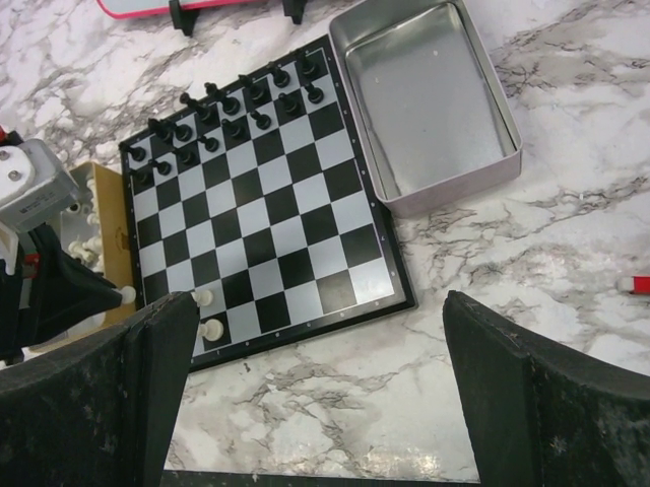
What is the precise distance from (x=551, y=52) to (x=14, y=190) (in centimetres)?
40.0

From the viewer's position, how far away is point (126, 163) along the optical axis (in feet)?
1.67

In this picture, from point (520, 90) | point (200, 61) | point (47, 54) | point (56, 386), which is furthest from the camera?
point (47, 54)

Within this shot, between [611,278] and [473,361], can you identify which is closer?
[473,361]

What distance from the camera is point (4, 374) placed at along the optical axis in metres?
0.08

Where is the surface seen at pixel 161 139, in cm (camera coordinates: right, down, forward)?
(-17.9, -11.5, 48.8)

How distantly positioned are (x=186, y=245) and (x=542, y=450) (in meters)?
0.41

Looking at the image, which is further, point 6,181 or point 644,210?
point 644,210

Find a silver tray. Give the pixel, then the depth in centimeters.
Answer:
[430,101], 39.4 centimeters

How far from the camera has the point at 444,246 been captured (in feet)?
1.20

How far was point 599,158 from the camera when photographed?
33.2 cm

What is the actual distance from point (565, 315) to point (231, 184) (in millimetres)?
318

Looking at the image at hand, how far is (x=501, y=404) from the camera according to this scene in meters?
0.10

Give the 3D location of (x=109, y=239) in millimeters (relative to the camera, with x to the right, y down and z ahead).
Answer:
(-224, -4, 460)

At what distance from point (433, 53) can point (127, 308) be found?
39.0cm

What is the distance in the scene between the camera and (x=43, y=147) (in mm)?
253

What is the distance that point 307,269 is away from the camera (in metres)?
0.39

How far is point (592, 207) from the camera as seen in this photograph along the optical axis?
32.7cm
